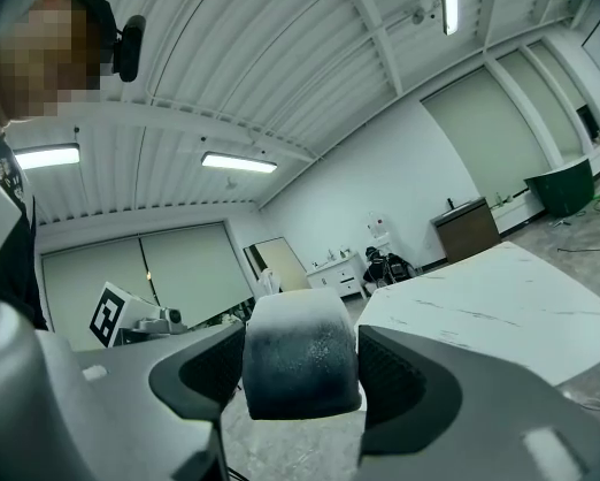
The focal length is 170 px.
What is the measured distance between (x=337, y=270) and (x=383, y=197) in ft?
5.073

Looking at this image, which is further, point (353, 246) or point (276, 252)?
point (276, 252)

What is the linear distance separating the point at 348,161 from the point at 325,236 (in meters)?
1.555

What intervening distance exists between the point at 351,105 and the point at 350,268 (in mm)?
2758

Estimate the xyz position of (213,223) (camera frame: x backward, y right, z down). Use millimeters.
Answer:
(-3774, -2004, -390)

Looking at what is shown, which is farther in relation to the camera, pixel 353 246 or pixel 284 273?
pixel 284 273

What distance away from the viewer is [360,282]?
288.1 cm

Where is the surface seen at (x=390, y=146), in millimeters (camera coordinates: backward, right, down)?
(-2541, 1519, -1597)

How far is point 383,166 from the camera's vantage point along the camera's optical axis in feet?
8.801

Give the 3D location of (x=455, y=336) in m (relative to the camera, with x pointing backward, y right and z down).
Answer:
(-0.299, 0.376, 0.231)

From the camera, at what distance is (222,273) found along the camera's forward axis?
349.7 centimetres

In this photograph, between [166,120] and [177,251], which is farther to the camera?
[177,251]

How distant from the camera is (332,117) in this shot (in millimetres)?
2539

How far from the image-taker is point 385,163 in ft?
8.705

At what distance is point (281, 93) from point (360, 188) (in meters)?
2.008

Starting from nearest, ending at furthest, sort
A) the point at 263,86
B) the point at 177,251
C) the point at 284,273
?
1. the point at 263,86
2. the point at 177,251
3. the point at 284,273

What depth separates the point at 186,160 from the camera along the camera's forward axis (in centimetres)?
209.5

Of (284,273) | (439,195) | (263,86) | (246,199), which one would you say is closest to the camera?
(263,86)

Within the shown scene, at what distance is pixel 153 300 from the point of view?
7.787 feet

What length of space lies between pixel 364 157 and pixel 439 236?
1.834 m

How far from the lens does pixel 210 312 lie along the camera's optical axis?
302.0 cm

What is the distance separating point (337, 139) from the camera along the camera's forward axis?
2.874 meters

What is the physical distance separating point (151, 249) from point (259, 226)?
97.68 inches
